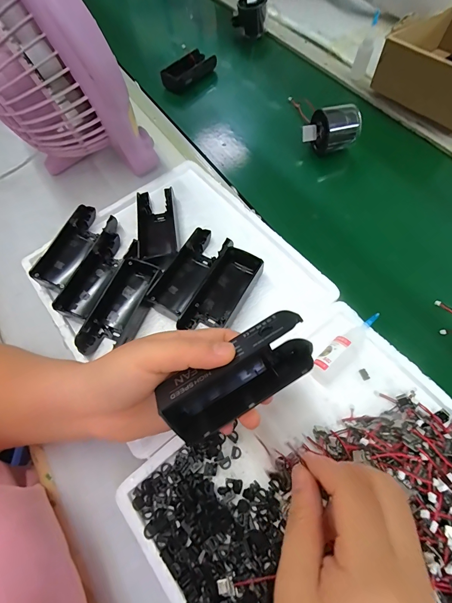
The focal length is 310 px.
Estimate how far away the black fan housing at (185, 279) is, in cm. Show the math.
Edges: (211, 232), (155, 309)
Real span ≈ 10.3 cm
Span in pixels = sqrt((211 - 155)^2 + (309 - 232)^2) = 95 px
Depth = focal length * real span / span in pixels = 310 * 10.3 / 95 = 33.6 cm
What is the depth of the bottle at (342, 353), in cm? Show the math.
Edges: (378, 313), (315, 379)
Real span ≈ 8.7 cm
Span in pixels = sqrt((378 - 315)^2 + (379 - 313)^2) = 91 px
Depth = focal length * real span / span in pixels = 310 * 8.7 / 91 = 29.6 cm
